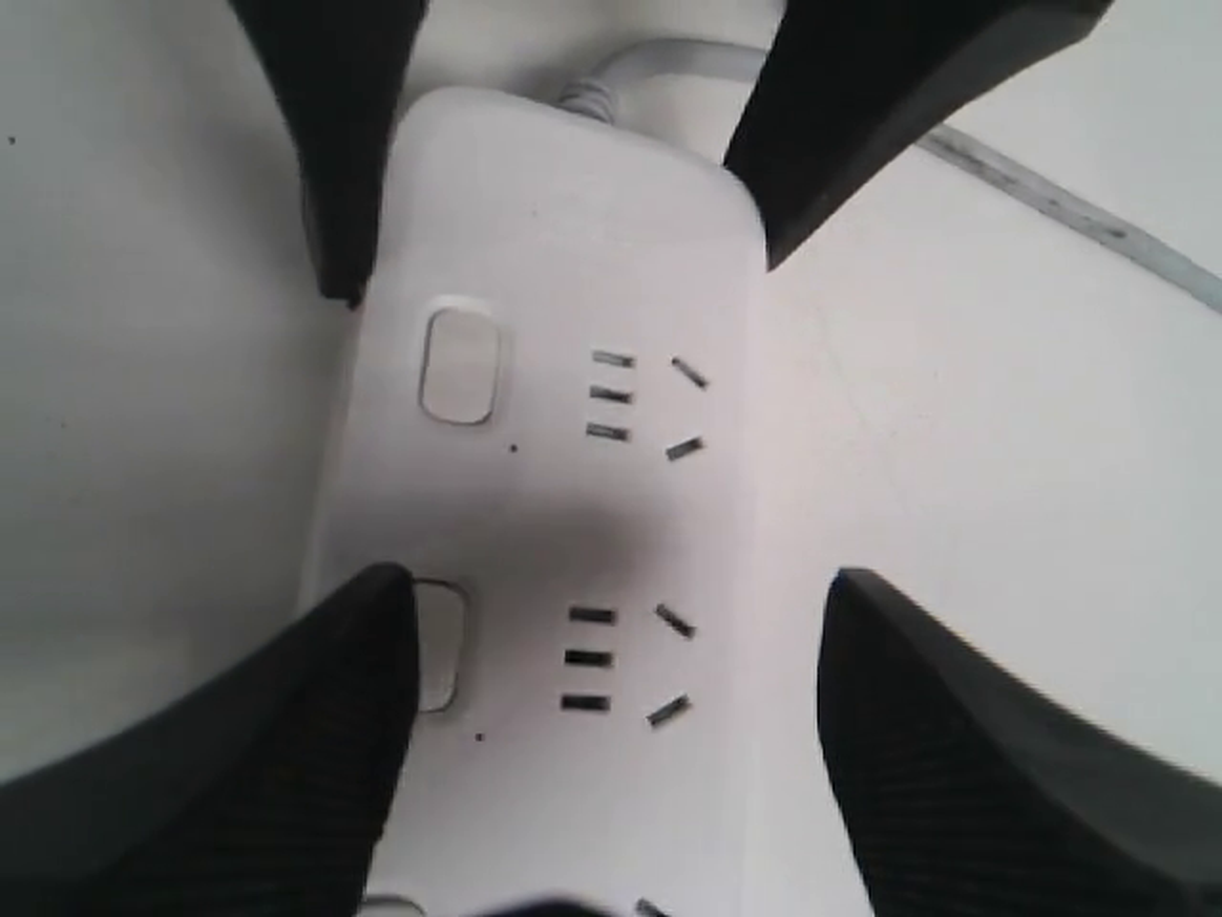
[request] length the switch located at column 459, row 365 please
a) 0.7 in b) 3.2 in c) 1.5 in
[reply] a
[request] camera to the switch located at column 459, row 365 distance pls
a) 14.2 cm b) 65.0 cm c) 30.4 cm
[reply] a
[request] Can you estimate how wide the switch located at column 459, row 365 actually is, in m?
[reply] 0.011 m
